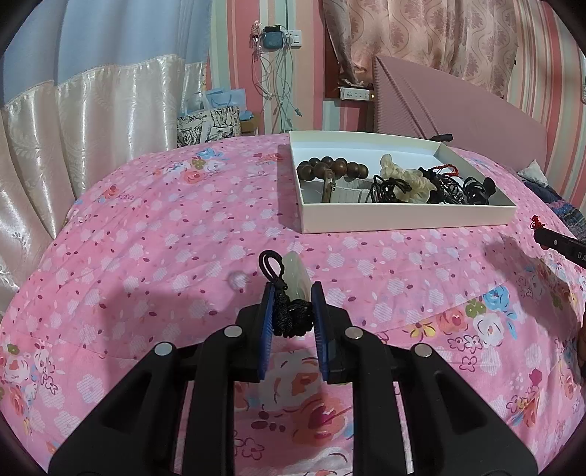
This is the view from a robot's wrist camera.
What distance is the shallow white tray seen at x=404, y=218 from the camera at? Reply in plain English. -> Approximately 21.1 cm.
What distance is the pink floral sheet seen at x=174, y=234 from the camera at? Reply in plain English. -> Approximately 21.4 cm.
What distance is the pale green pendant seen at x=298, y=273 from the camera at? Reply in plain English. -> Approximately 13.4 cm.
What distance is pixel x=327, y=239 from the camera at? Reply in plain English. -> Approximately 21.4 cm.
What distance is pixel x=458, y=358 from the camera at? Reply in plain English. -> Approximately 11.3 cm.
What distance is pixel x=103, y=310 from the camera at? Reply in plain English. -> Approximately 13.6 cm.
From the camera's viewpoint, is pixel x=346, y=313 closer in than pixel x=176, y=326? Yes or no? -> yes
